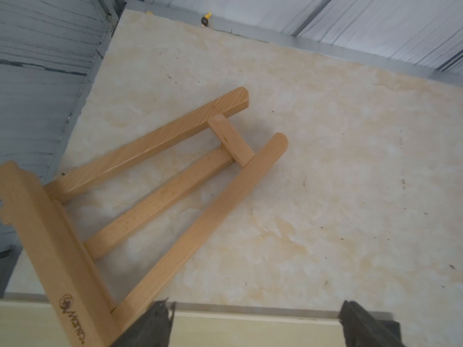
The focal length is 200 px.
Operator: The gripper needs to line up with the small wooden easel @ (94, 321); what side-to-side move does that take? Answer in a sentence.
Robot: The off-center distance of the small wooden easel from the gripper centerline is 12.1 centimeters to the left.
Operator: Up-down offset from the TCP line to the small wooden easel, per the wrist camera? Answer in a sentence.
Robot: In end-effector coordinates, the vertical delta from the gripper's pointing axis to the small wooden easel is 6.7 centimeters down.
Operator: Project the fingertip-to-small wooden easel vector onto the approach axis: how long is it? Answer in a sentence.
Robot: The along-axis distance from the fingertips to the small wooden easel works out to 3.6 centimeters.
